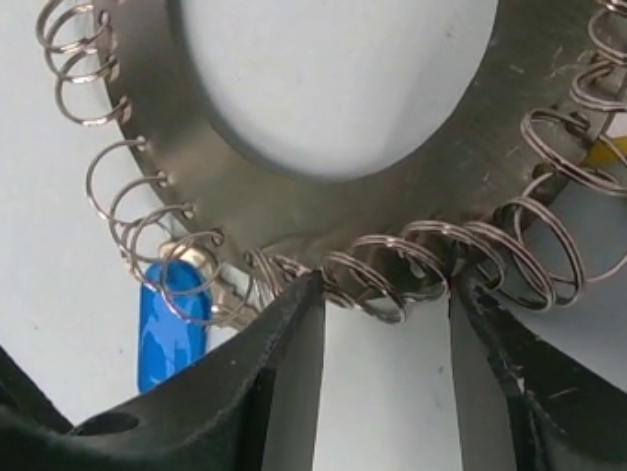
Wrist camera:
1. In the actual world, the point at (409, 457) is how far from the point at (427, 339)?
About 31 millimeters
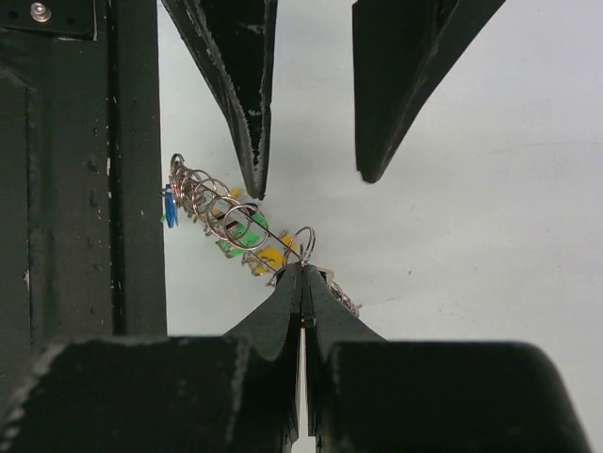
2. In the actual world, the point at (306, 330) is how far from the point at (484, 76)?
About 471 millimeters
